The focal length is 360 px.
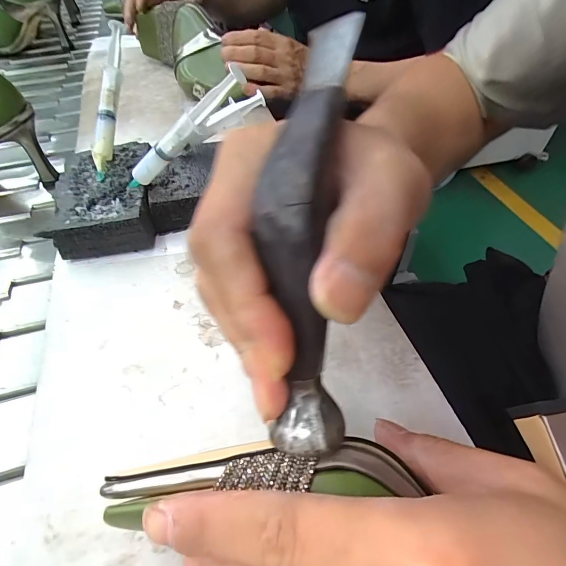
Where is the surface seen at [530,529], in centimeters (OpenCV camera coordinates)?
(6.5, 6.5, 9.4)

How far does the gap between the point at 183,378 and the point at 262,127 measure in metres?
0.170

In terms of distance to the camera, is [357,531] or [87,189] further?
[87,189]

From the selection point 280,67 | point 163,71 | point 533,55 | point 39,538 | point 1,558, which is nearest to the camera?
point 39,538

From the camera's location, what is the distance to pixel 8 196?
47.6 cm

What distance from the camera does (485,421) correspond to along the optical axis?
0.356m

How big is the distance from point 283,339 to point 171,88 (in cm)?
56.0

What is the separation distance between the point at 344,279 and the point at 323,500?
0.068m

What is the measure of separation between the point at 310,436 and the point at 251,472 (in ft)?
0.088

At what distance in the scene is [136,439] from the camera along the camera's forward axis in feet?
0.699

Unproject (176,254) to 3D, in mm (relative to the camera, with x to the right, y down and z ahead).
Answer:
(-93, -25, 311)

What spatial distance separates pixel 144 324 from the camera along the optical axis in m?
0.266

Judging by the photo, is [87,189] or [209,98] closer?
[209,98]

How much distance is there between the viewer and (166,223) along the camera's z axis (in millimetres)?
317

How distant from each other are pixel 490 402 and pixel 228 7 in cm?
78.5

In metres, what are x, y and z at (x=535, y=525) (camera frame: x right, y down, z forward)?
(0.067, 0.065, 0.095)

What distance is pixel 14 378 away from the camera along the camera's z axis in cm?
29.6

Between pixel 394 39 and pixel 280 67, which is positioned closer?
pixel 280 67

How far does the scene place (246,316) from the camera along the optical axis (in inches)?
4.37

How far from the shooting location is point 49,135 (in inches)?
22.07

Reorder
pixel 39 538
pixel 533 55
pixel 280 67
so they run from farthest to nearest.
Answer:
pixel 280 67 > pixel 533 55 > pixel 39 538

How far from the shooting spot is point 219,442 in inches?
8.35

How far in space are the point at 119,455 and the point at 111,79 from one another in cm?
31.7
